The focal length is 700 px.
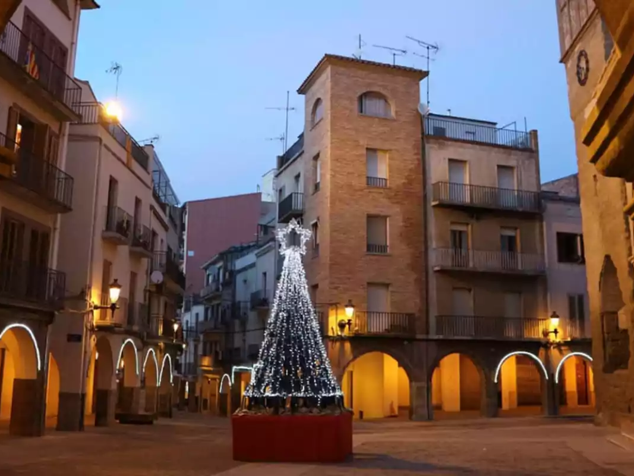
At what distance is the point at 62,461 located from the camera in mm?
13215

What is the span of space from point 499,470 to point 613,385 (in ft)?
34.5

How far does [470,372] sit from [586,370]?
20.8 ft

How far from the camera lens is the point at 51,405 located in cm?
2585

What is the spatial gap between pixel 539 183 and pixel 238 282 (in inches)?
766

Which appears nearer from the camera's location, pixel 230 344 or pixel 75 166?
pixel 75 166

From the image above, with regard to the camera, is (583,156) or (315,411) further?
(583,156)

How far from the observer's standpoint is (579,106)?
22.8 metres

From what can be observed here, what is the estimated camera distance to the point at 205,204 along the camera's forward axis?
54772mm

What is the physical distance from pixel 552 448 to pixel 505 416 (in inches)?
561

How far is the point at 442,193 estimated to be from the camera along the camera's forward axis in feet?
100

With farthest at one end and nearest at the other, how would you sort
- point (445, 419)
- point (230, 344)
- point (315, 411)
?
point (230, 344), point (445, 419), point (315, 411)

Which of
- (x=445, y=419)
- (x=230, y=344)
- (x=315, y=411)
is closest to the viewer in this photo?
(x=315, y=411)

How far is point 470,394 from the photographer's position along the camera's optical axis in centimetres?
3328

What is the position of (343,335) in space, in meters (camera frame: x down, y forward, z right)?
(3.87, 27.87, 1.06)

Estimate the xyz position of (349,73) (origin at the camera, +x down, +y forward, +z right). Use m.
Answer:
(-7.18, 30.71, 1.43)

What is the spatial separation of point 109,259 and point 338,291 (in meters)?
9.57

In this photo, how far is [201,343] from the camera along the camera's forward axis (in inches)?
1967

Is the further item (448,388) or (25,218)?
(448,388)

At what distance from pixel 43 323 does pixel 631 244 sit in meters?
16.0

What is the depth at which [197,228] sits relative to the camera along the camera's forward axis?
5533 cm

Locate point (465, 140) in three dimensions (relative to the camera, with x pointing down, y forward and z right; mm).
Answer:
(-4401, 31709, 6685)

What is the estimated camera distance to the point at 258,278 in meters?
39.7
